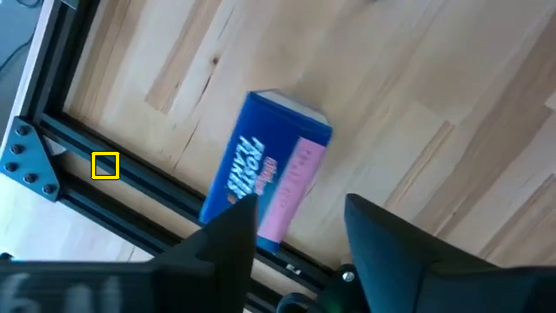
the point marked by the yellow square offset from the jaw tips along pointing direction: 144 mm
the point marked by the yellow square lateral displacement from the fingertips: left: 172 mm
